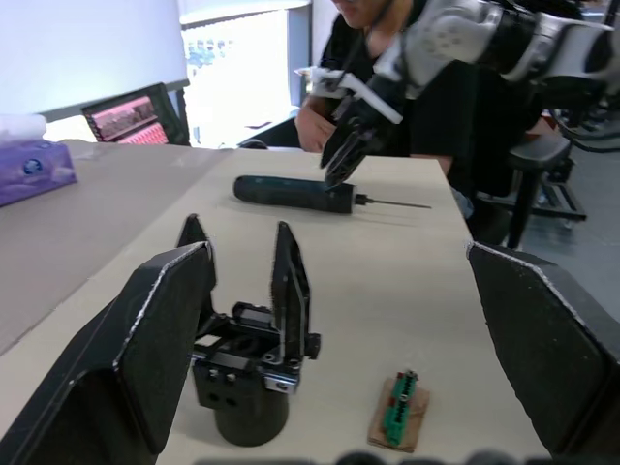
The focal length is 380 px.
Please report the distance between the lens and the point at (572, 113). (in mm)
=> Approx. 352 millimeters
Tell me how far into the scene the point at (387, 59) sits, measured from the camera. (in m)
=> Approx. 0.383 meters
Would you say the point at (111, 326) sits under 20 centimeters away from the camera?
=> Yes
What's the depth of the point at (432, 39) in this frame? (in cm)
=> Approx. 34.6 centimeters
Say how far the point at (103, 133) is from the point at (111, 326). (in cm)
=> Approx. 91.0 centimeters
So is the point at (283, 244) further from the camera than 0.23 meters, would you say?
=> No
